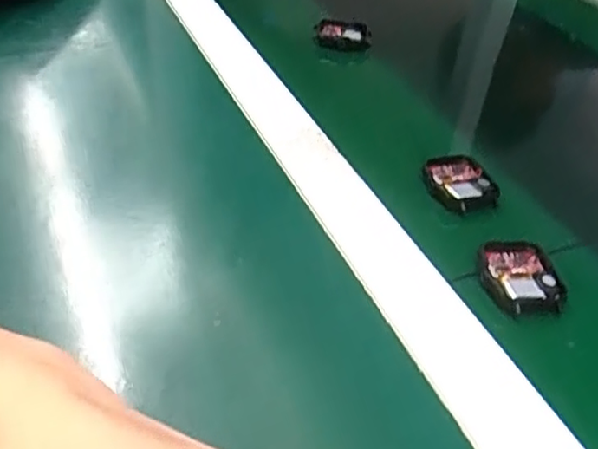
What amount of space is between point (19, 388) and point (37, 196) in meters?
0.169

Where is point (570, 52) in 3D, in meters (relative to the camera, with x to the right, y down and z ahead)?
(0.510, -0.323, 1.177)

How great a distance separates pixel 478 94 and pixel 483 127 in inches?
16.90

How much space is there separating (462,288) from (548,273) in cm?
4.4

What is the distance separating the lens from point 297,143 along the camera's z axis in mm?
413

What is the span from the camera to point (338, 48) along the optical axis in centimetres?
52.1

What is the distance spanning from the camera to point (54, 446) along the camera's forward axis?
18.7 centimetres

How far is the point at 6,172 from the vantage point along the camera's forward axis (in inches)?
14.33

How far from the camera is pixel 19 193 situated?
0.350 meters

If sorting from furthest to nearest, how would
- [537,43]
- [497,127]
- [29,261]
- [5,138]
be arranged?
1. [497,127]
2. [537,43]
3. [5,138]
4. [29,261]

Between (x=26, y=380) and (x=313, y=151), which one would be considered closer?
(x=26, y=380)

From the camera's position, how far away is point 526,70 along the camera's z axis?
3.940ft

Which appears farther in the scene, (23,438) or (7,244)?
(7,244)

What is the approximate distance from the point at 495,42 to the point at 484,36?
17 mm

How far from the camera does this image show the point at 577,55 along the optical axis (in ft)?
3.943

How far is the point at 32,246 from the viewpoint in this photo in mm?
323

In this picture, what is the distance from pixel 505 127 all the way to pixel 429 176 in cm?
106.5

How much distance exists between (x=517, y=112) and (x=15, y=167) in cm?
117.0

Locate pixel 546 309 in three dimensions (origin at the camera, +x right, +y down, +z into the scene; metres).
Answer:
(0.123, 0.042, 0.312)

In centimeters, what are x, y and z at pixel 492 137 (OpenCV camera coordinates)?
(42.6, -19.1, 137.7)

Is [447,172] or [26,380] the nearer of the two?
[26,380]

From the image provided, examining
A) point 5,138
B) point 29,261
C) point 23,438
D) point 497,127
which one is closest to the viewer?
point 23,438

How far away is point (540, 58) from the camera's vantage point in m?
1.182
